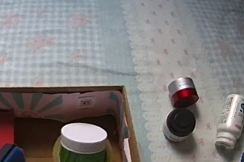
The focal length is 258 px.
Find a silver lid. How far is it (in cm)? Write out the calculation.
Position in the image: (181, 83)
Edges: (168, 88), (193, 82)
Span in pixels = sqrt((193 - 168)^2 + (88 - 82)^2) = 26 px
True span: about 5.0 cm
Depth = focal length * true span / span in pixels = 258 * 5.0 / 26 = 49.6 cm
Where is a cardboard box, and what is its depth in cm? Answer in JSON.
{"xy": [130, 128], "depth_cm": 36.7}
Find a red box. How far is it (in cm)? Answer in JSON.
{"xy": [1, 136], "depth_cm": 37.2}
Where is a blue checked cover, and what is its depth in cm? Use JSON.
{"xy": [92, 36], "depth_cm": 56.7}
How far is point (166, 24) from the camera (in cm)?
62.6
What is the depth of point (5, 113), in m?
0.397
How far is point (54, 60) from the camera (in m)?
0.516
